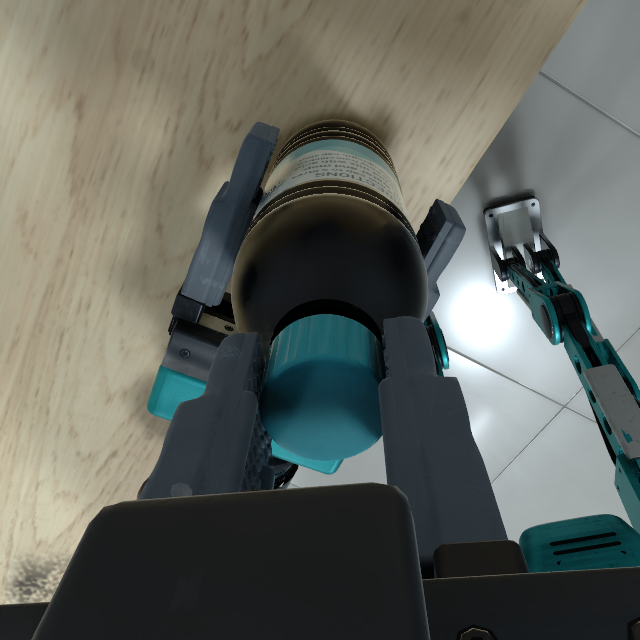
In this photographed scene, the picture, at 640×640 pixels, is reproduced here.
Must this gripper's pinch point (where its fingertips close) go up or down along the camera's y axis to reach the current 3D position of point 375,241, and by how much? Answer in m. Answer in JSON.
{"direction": "up", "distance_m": 0.036}

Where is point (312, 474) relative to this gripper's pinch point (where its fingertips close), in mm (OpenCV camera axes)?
(-23, 426, 1481)

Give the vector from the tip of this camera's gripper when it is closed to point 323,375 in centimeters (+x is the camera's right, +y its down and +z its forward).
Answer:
(-0.1, 0.0, -2.3)

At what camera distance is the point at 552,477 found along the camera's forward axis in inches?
63.60

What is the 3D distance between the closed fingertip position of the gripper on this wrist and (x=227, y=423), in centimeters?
4.5

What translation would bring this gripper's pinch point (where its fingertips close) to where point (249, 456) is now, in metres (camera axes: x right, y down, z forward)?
(-0.017, 0.017, -0.030)

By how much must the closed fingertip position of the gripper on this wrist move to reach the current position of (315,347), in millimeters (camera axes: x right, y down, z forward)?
(-3, -7, -22)

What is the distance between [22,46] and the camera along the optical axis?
0.955 ft

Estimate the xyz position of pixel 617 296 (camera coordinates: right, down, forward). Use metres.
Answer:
(0.690, -0.054, 1.338)

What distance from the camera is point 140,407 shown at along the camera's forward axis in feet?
1.315

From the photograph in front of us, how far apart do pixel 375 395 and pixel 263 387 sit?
0.088ft

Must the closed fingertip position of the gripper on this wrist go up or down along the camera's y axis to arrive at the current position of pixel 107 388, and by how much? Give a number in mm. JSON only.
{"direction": "down", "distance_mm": 33}

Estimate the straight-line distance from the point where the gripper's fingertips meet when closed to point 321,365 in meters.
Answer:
0.024

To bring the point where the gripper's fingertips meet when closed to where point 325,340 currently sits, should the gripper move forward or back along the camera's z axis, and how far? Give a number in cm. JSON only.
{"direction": "back", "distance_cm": 1.9}

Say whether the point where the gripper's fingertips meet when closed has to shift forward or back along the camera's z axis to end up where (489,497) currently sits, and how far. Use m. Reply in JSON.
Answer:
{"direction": "back", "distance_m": 0.066}

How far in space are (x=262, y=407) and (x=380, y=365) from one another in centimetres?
3.1

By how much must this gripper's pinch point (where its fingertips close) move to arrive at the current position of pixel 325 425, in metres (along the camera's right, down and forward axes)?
(-0.001, 0.013, -0.016)

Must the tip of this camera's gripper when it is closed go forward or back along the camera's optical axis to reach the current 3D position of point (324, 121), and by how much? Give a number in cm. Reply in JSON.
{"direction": "forward", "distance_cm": 13.5}

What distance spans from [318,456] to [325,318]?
35 mm

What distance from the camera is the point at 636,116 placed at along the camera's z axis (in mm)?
1145
